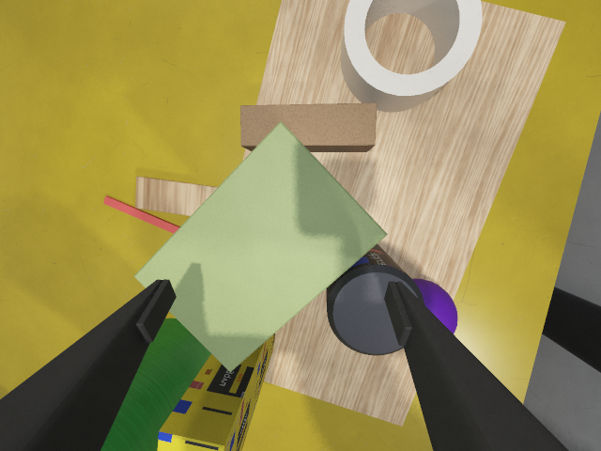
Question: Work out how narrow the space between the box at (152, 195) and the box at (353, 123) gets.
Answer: around 47mm

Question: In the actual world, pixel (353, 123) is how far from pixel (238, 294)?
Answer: around 182mm

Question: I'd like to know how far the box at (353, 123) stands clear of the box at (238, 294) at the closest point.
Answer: around 10mm

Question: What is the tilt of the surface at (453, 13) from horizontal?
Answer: around 90°

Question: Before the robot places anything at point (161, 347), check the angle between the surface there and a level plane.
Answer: around 88°

